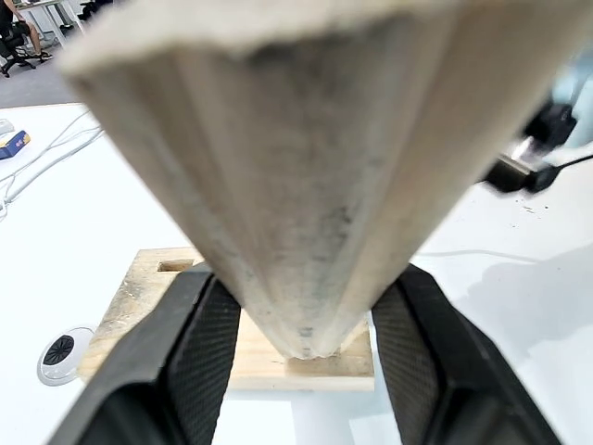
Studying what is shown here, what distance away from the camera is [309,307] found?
7.2cm

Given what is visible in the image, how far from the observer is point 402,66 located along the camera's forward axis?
0.102ft

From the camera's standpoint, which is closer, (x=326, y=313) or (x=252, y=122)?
(x=252, y=122)

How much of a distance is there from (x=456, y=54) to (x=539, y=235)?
1.154ft

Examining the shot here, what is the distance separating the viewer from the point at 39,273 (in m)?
0.309

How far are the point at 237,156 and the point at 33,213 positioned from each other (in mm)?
495

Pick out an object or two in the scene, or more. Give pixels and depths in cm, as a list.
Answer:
- stool leg [278, 185]: 4.1 cm

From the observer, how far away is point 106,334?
0.187 meters

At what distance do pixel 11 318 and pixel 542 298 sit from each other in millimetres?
503

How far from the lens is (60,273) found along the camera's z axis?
307 millimetres

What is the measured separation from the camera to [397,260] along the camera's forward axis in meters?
0.061

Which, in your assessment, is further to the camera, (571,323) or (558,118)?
(571,323)

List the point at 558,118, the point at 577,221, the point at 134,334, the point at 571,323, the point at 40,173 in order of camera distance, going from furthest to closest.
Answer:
the point at 40,173, the point at 577,221, the point at 571,323, the point at 558,118, the point at 134,334

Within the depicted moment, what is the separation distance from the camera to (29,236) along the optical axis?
1.152 ft

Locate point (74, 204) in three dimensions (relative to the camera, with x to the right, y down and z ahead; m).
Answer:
(-0.311, -0.052, 0.384)

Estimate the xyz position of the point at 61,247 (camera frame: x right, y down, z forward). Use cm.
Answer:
(-28.4, 0.6, 33.2)

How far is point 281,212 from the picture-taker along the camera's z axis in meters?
0.046

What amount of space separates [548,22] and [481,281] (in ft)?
0.932
